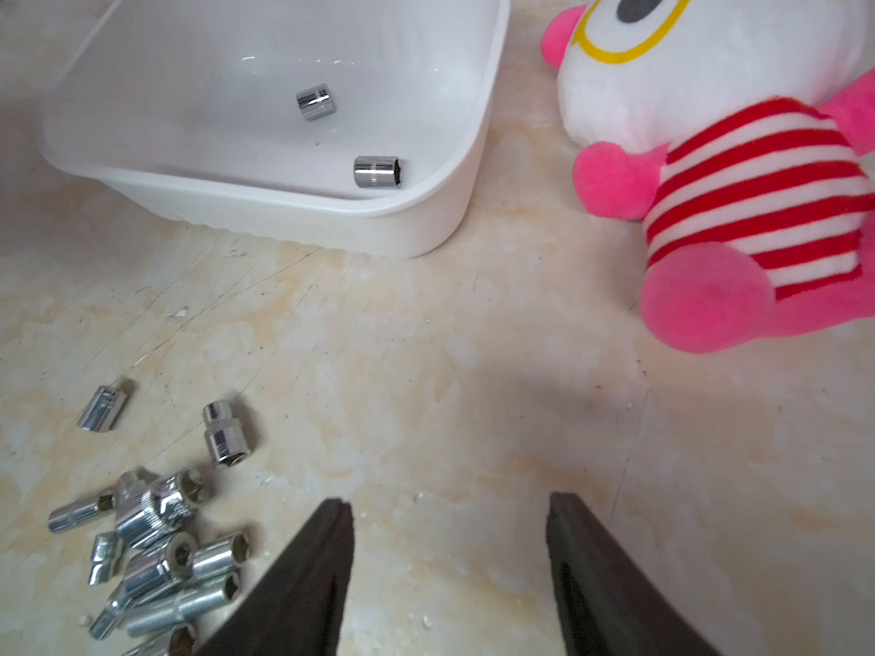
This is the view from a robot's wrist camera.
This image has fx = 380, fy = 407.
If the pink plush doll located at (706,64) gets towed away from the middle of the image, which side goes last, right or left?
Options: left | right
left
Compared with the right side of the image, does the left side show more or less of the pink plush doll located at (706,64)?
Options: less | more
less
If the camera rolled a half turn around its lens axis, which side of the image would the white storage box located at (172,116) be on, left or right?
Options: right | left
right
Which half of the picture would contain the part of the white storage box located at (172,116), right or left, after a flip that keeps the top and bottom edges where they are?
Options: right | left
right
